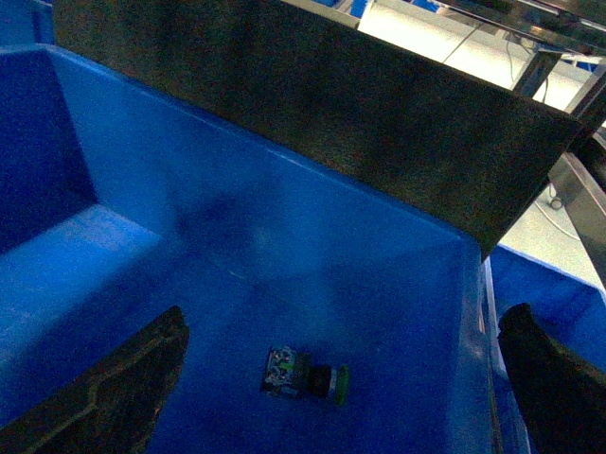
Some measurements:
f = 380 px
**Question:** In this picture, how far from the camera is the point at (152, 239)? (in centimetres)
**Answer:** 43.7 centimetres

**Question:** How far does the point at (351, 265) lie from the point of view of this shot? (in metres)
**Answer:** 0.350 metres

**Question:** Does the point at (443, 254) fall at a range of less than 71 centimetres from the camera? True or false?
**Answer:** true

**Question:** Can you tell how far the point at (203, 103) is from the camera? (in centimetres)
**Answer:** 34.9 centimetres

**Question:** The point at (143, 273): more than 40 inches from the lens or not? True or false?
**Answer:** false

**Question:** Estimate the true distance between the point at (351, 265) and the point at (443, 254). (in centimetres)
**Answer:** 8.3 centimetres

